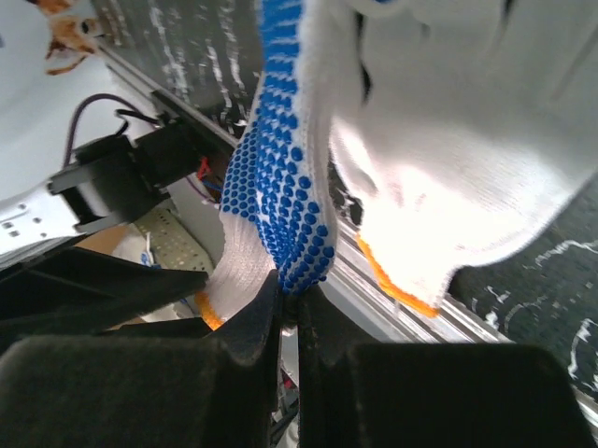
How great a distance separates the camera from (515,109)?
13.3cm

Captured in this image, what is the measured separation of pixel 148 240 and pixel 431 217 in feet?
2.283

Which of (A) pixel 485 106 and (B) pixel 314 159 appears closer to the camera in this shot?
(B) pixel 314 159

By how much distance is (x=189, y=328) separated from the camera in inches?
7.14

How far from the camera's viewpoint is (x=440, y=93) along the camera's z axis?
15.0 cm

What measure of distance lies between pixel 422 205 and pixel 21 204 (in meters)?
0.378

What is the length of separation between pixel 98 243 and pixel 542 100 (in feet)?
2.756

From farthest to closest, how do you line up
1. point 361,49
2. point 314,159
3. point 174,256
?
1. point 174,256
2. point 361,49
3. point 314,159

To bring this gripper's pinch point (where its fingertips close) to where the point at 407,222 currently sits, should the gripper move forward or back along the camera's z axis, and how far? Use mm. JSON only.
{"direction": "forward", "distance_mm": 53}

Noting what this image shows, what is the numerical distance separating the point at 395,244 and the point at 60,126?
64.1cm

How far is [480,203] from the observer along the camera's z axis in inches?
6.30

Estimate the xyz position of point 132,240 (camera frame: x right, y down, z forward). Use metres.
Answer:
(-0.368, 0.027, 0.801)

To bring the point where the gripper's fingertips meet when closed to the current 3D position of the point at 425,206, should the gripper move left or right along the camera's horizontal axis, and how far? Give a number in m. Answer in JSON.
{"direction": "right", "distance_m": 0.067}

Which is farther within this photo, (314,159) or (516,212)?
(516,212)

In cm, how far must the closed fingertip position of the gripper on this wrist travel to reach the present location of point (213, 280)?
4.2

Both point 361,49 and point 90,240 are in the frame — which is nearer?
point 361,49

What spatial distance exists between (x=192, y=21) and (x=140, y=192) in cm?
17.5

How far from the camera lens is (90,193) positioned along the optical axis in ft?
1.169

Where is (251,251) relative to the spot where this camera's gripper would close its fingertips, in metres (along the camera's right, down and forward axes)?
(-0.019, -0.009, 0.012)

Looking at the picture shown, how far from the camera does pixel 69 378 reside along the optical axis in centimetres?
3.0

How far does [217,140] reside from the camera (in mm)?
387

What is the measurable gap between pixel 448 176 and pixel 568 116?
52 millimetres

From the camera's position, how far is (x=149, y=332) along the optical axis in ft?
0.596

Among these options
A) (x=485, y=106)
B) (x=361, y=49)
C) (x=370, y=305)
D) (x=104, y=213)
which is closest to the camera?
(x=485, y=106)

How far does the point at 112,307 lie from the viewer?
15.1 cm

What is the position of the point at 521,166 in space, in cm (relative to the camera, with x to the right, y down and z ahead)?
(8.5, -2.3, 13.8)

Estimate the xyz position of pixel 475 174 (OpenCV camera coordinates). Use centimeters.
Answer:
(7.5, -2.3, 15.5)
